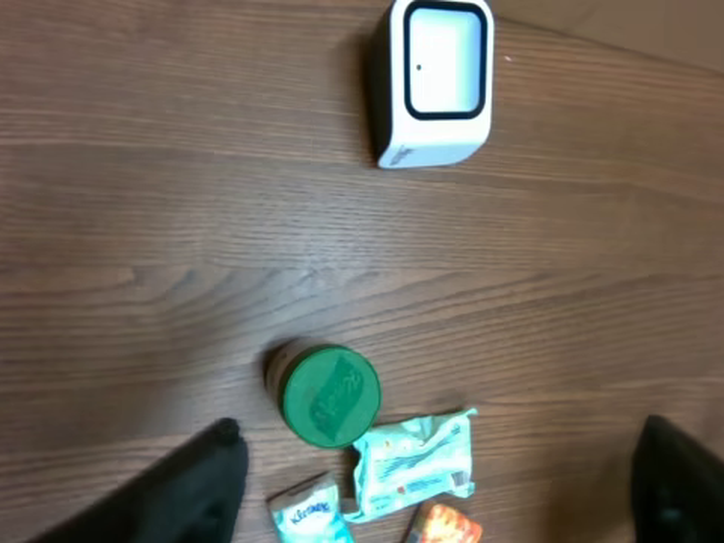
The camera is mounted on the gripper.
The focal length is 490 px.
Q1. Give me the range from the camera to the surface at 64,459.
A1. 13.7 in.

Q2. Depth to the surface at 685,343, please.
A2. 20.9 in.

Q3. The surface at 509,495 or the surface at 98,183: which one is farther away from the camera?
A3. The surface at 509,495.

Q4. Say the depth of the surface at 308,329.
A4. 15.8 in.

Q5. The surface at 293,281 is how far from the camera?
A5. 15.8 in.

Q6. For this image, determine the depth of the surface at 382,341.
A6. 16.6 in.

